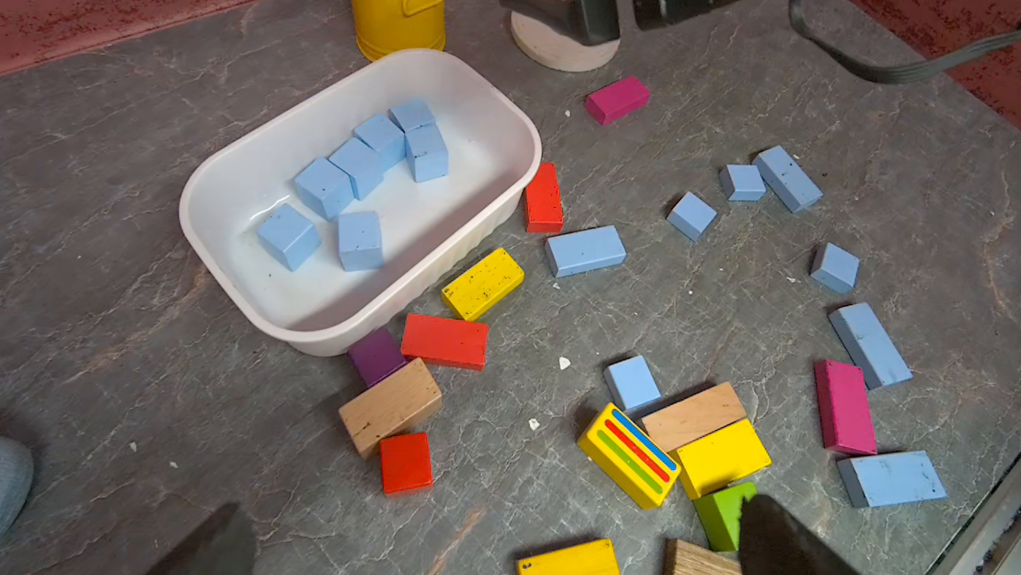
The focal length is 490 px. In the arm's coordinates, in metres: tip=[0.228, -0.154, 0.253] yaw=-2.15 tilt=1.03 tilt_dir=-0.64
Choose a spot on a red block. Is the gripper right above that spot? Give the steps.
Red block: at (441, 340)
Where the gripper would land: (459, 558)
Gap right in the image ≈ -0.018 m
Gap up in the image ≈ 0.124 m
Image right, in the arm's axes = (cos(yaw), sin(yaw)) = (cos(-2.15), sin(-2.15)) = (-0.547, -0.837)
Image up, in the arm's axes = (-sin(yaw), cos(yaw)) = (0.837, -0.547)
Move = gap right × image right + gap up × image up = -0.018 × (-0.547, -0.837) + 0.124 × (0.837, -0.547) = (0.114, -0.053) m
New position = tip + move = (0.228, -0.154) + (0.114, -0.053) = (0.342, -0.207) m
Length of the move = √(0.114² + (-0.053)²) = 0.126 m
Lined up (within 0.02 m)? 0.126 ≥ 0.02, so no
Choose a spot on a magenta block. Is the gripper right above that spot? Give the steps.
Magenta block: at (845, 416)
Where the gripper would land: (459, 558)
Gap right in the image ≈ 0.273 m
Gap up in the image ≈ 0.081 m
Image right, in the arm's axes = (cos(yaw), sin(yaw)) = (cos(-2.15), sin(-2.15)) = (-0.547, -0.837)
Image up, in the arm's axes = (-sin(yaw), cos(yaw)) = (0.837, -0.547)
Move = gap right × image right + gap up × image up = 0.273 × (-0.547, -0.837) + 0.081 × (0.837, -0.547) = (-0.082, -0.273) m
New position = tip + move = (0.228, -0.154) + (-0.082, -0.273) = (0.146, -0.427) m
Length of the move = √((-0.082)² + (-0.273)²) = 0.285 m
Lined up (within 0.02 m)? 0.285 ≥ 0.02, so no
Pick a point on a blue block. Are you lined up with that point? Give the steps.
Blue block: at (860, 331)
Where the gripper would land: (459, 558)
Gap right in the image ≈ 0.310 m
Gap up in the image ≈ 0.143 m
Image right, in the arm's axes = (cos(yaw), sin(yaw)) = (cos(-2.15), sin(-2.15)) = (-0.547, -0.837)
Image up, in the arm's axes = (-sin(yaw), cos(yaw)) = (0.837, -0.547)
Move = gap right × image right + gap up × image up = 0.310 × (-0.547, -0.837) + 0.143 × (0.837, -0.547) = (-0.050, -0.338) m
New position = tip + move = (0.228, -0.154) + (-0.050, -0.338) = (0.178, -0.492) m
Length of the move = √((-0.050)² + (-0.338)²) = 0.342 m
Lined up (within 0.02 m)? 0.342 ≥ 0.02, so no
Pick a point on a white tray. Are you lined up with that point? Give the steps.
White tray: at (319, 306)
Where the gripper would land: (459, 558)
Gap right in the image ≈ -0.110 m
Gap up in the image ≈ 0.150 m
Image right, in the arm's axes = (cos(yaw), sin(yaw)) = (cos(-2.15), sin(-2.15)) = (-0.547, -0.837)
Image up, in the arm's axes = (-sin(yaw), cos(yaw)) = (0.837, -0.547)
Move = gap right × image right + gap up × image up = -0.110 × (-0.547, -0.837) + 0.150 × (0.837, -0.547) = (0.186, 0.010) m
New position = tip + move = (0.228, -0.154) + (0.186, 0.010) = (0.414, -0.144) m
Length of the move = √(0.186² + 0.010²) = 0.186 m
Lined up (within 0.02 m)? 0.186 ≥ 0.02, so no
